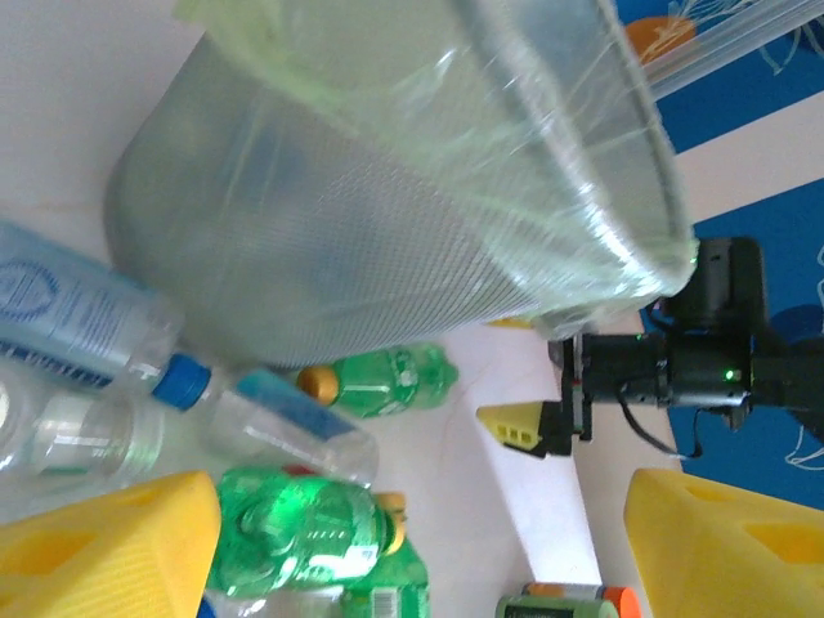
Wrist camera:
When swapping the blue cap at <184, 380> and the bottle at <390, 380>, which object travels toward the left of the frame: the blue cap at <184, 380> or the bottle at <390, 380>? Answer: the bottle
Leave the rightmost of the two items and take the other. Which one gets taken, the blue cap at <184, 380> or the bottle at <390, 380>? Answer: the blue cap
